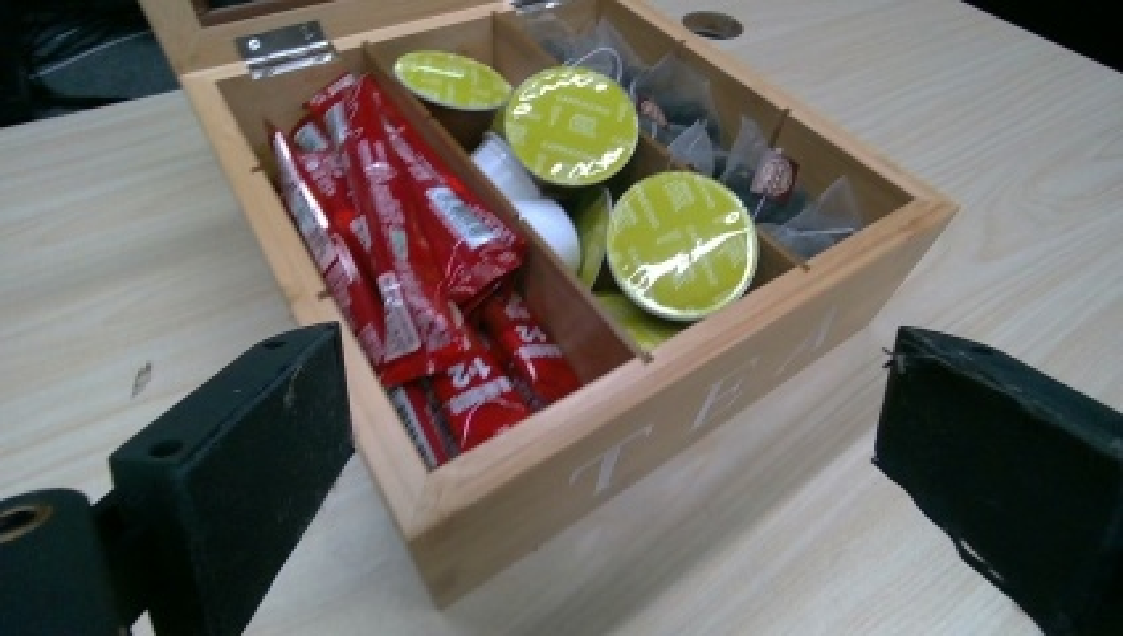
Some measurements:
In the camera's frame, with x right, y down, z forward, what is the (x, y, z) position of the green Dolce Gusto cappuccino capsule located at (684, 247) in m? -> (0.042, -0.024, 0.199)
